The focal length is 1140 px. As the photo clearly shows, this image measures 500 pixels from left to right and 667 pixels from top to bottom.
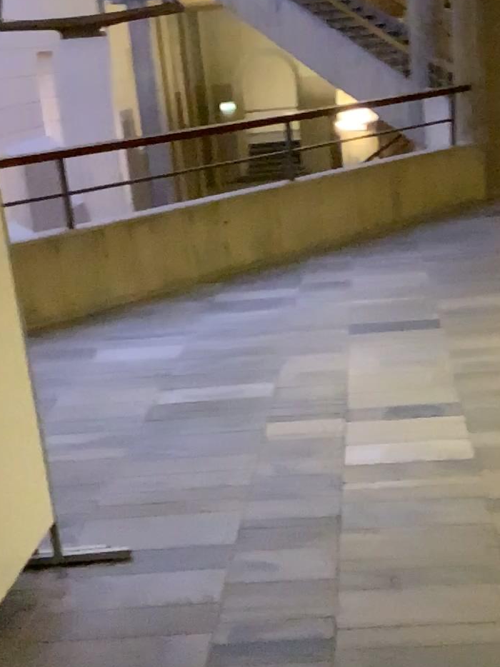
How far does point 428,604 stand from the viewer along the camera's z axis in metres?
2.85

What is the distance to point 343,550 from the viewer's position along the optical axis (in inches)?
126

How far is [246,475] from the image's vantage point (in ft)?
12.6

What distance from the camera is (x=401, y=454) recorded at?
3.87 meters

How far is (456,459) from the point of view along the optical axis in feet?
12.4

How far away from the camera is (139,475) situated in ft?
13.0
